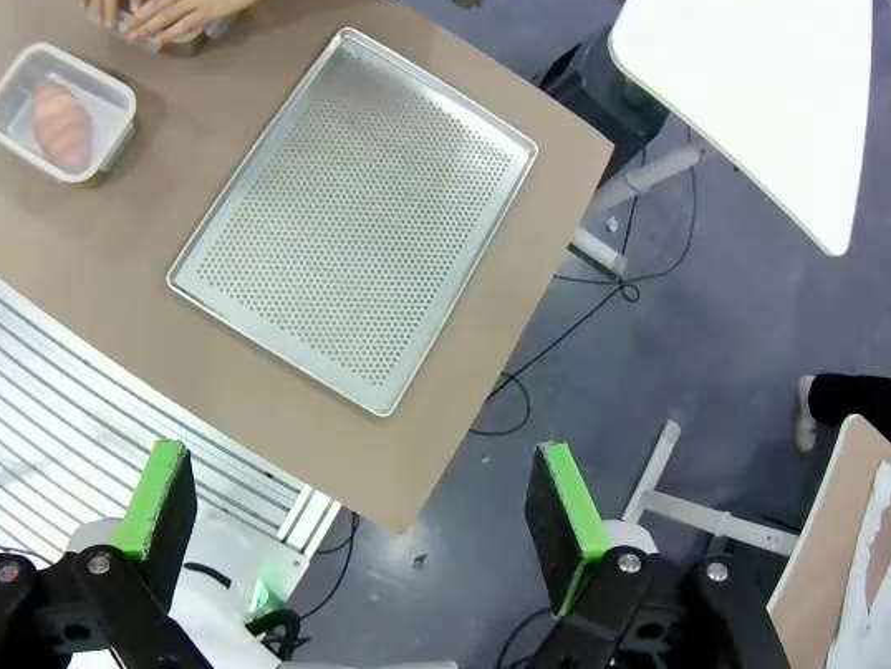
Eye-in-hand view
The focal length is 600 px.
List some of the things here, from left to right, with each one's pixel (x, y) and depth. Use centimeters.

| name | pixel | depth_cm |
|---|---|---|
| brown bread roll | [62, 126] | 67.5 |
| perforated metal tray | [358, 219] | 72.1 |

